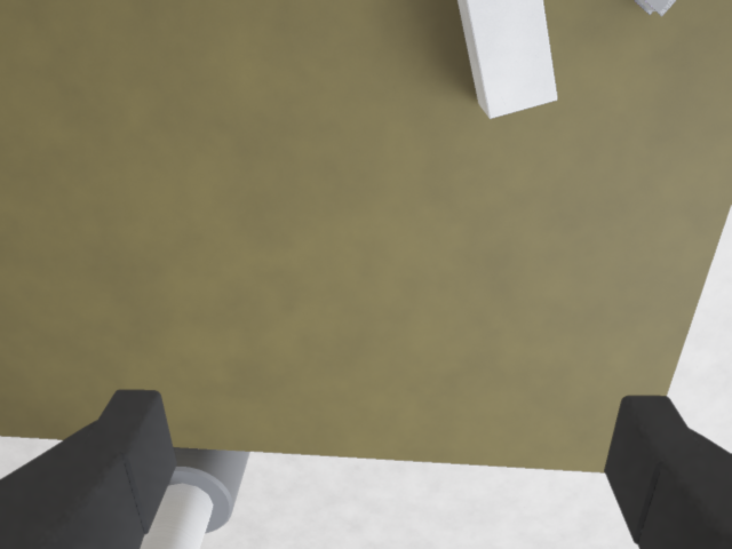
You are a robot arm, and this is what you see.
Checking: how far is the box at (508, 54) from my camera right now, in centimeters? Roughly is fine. Around 34 cm.
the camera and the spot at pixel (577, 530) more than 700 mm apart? yes
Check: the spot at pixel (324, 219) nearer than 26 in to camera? yes
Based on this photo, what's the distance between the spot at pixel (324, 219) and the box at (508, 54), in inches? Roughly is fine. Around 7 in.
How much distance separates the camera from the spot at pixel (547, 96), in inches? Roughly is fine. The spot at pixel (547, 96) sits about 14 in away.
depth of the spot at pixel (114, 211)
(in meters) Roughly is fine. Depth: 0.45 m.
